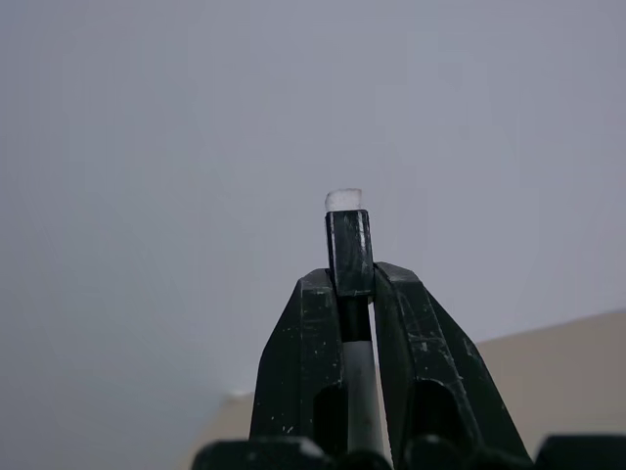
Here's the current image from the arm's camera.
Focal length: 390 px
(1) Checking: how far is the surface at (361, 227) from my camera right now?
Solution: ~9.9 cm
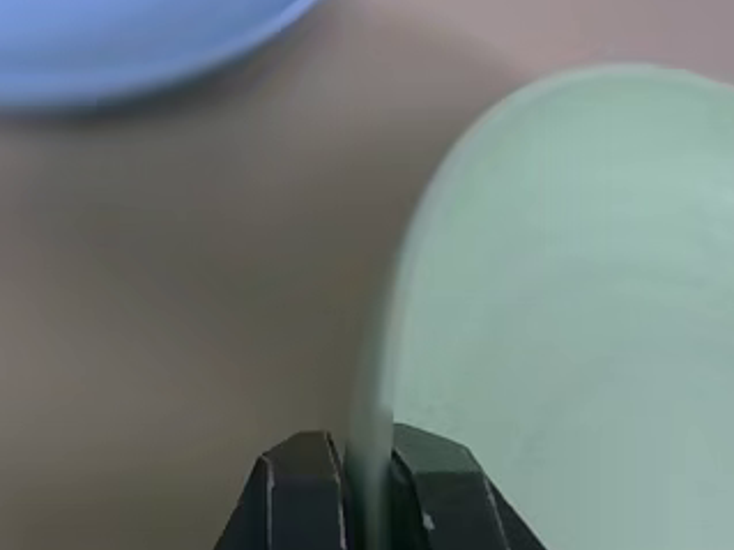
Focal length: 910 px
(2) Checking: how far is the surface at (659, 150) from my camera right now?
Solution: ~18.3 cm
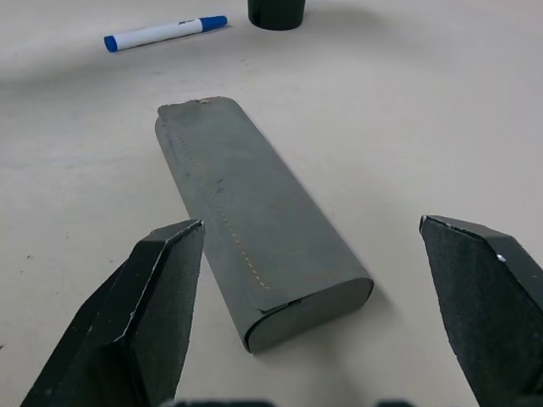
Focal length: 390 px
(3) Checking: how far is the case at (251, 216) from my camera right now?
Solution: ~16.5 cm
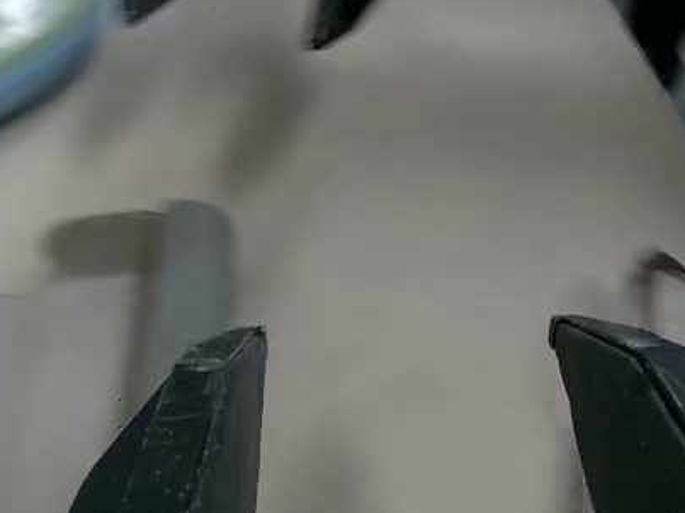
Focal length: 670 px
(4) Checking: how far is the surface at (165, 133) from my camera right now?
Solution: ~27.9 cm
